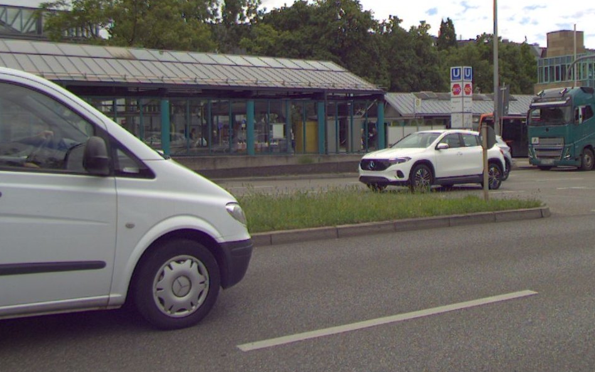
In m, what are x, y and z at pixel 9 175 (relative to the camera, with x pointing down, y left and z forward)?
(-0.07, 1.84, 3.98)

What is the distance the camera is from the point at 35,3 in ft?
110

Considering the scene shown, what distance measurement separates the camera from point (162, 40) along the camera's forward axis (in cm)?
3576

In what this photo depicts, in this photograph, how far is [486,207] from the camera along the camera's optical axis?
389 inches

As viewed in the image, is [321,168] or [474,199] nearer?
[474,199]

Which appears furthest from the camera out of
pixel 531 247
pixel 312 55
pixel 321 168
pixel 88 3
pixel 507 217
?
pixel 312 55

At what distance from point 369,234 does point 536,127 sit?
24900mm

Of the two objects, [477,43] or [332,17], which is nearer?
[332,17]

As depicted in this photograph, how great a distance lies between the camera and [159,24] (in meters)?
35.5

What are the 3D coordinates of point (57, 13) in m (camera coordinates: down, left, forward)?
(-8.36, 12.10, 30.63)

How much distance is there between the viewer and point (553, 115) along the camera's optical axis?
2978cm

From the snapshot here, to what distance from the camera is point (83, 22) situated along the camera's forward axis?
3188 centimetres

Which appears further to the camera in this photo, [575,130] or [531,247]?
[575,130]

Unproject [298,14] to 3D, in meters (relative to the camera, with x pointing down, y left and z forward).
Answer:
(-18.87, -0.16, 69.32)

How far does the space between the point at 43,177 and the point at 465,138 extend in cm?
1362

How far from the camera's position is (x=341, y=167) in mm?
24706

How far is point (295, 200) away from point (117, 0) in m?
25.7

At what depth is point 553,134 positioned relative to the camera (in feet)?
97.0

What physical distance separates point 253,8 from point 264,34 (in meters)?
8.35

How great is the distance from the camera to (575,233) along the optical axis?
856 cm

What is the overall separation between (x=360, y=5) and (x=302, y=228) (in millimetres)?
58550

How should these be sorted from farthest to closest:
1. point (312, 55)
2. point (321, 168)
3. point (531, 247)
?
point (312, 55) > point (321, 168) > point (531, 247)

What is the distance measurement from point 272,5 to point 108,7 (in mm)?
44939
